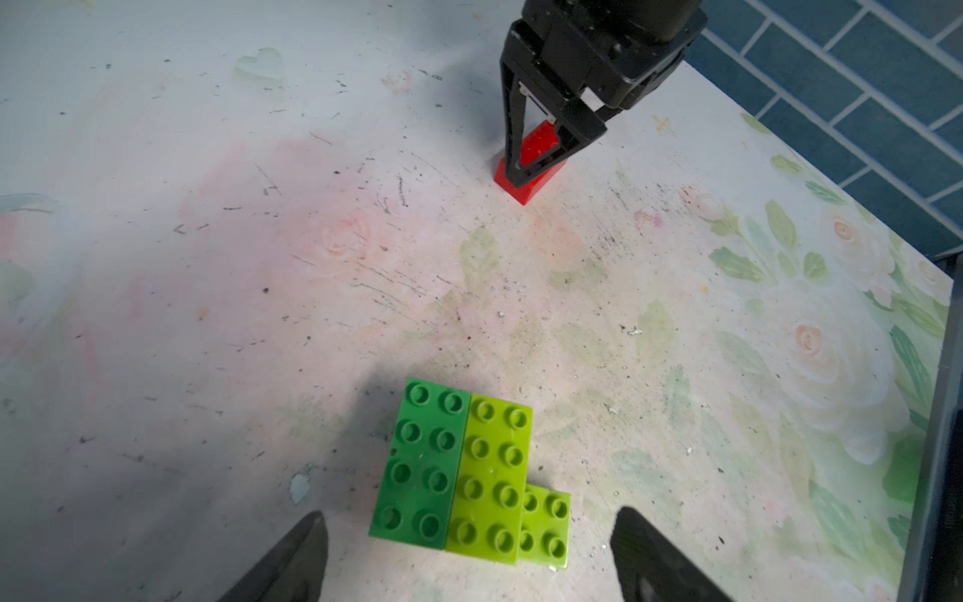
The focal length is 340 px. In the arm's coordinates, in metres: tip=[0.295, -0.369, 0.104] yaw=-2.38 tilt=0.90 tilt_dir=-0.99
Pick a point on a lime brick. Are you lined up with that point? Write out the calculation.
Lime brick: pixel (489, 490)
Where the gripper would land, going straight down: (443, 502)
Offset right in the picture ≈ 0.020 m
Offset up in the picture ≈ 0.004 m
Picture right, in the arm's axes = (cos(yaw), sin(yaw)) = (cos(-2.38), sin(-2.38)) = (-0.724, -0.690)
Picture up, in the arm's axes = (-sin(yaw), cos(yaw)) = (0.690, -0.724)
Move = offset right × picture right + offset up × picture up = 0.020 × (-0.724, -0.690) + 0.004 × (0.690, -0.724) = (-0.012, -0.017) m
Goal = tip + move = (0.295, -0.369) + (-0.012, -0.017) = (0.283, -0.386) m
Distance to move = √((-0.012)² + (-0.017)²) = 0.021 m
Lined up (within 0.02 m)? 0.021 ≥ 0.02, so no
